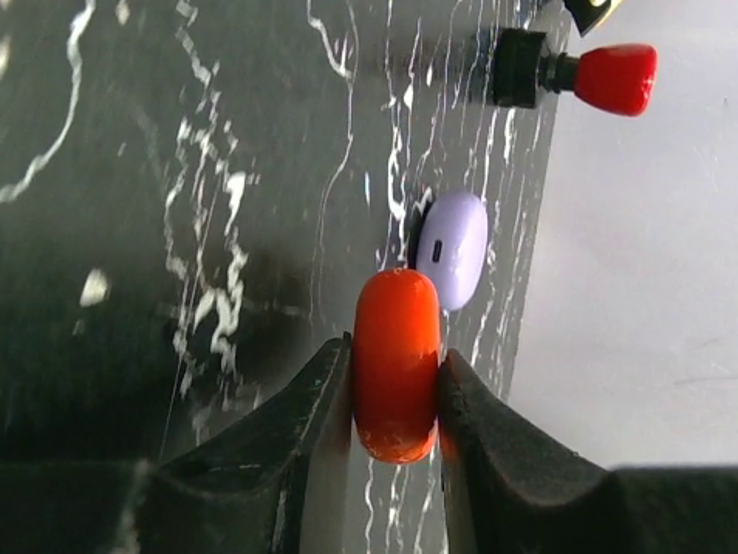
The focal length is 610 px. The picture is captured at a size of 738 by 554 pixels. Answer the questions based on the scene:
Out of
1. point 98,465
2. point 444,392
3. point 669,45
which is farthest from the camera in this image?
point 669,45

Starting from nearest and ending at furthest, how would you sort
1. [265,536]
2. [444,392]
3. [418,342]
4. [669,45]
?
[265,536]
[444,392]
[418,342]
[669,45]

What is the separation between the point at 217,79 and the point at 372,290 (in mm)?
59

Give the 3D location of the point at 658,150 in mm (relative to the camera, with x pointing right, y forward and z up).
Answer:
(288, 587, 125)

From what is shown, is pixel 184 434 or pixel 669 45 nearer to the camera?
pixel 184 434

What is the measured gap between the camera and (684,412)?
2.148 feet

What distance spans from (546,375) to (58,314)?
2.225 feet

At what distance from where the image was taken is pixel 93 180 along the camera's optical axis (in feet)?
0.289

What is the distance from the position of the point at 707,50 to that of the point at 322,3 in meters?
0.547

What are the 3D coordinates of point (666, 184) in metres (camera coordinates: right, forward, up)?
(0.299, 0.592, 0.093)

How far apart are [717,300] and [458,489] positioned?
24.53 inches

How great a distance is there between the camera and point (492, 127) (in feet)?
1.074

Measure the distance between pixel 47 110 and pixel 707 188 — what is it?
628 millimetres

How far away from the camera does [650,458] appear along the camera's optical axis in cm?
69.0

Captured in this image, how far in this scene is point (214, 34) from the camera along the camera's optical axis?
105 mm

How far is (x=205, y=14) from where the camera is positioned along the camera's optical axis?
10.2 centimetres

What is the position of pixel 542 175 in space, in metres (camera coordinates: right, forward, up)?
(0.167, 0.576, 0.097)

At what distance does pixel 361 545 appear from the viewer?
0.251 metres

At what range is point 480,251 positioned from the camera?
0.823 ft

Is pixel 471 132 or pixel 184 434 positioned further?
pixel 471 132

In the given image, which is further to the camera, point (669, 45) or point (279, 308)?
point (669, 45)

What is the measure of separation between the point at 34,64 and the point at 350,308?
0.122 m

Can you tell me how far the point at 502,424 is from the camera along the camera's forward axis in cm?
9.1
